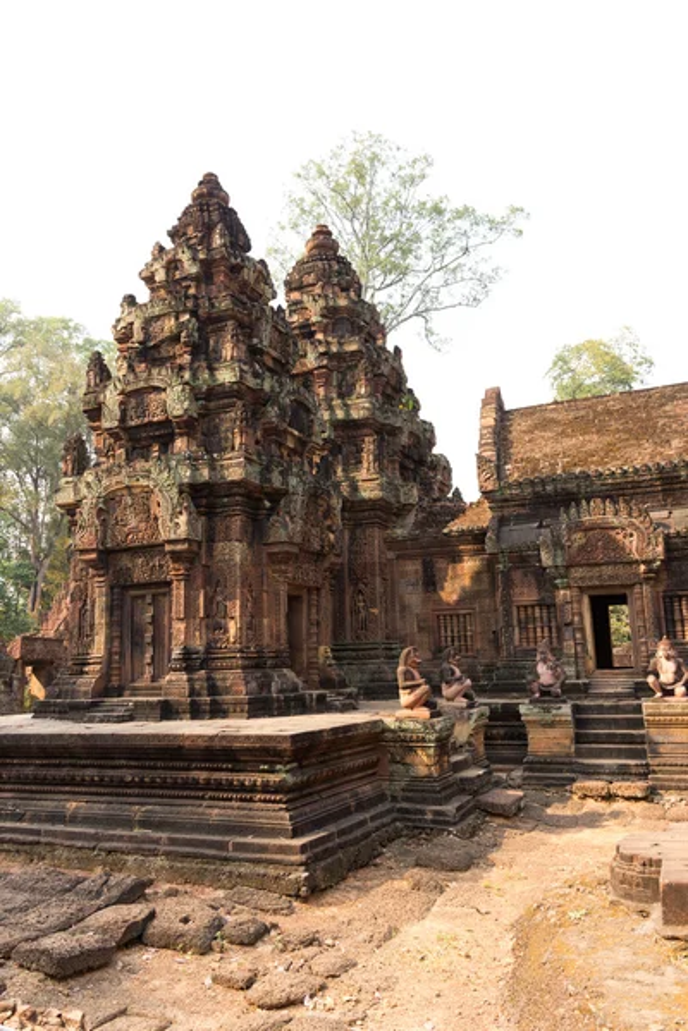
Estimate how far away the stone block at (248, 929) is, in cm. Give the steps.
Edges: (221, 930), (269, 932)
Real size ≈ 34.9 cm
Apparent size = √((269 − 221)² + (932 − 930)²) = 48 px
Focal length ≈ 780 px
Depth = focal length × real size / apparent size = 780 × 34.9 / 48 = 567.1 cm
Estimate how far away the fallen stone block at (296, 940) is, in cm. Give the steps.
Edges: (276, 944), (320, 938)
Real size ≈ 31.4 cm
Apparent size = √((320 − 276)² + (944 − 938)²) = 44 px
Depth = focal length × real size / apparent size = 780 × 31.4 / 44 = 556.6 cm
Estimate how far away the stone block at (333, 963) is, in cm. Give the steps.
Edges: (312, 973), (356, 960)
Real size ≈ 30.2 cm
Apparent size = √((356 − 312)² + (973 − 960)²) = 46 px
Depth = focal length × real size / apparent size = 780 × 30.2 / 46 = 512.1 cm
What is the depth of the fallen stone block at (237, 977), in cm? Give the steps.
Edges: (210, 976), (256, 980)
Real size ≈ 29.6 cm
Apparent size = √((256 − 210)² + (980 − 976)²) = 46 px
Depth = focal length × real size / apparent size = 780 × 29.6 / 46 = 501.9 cm
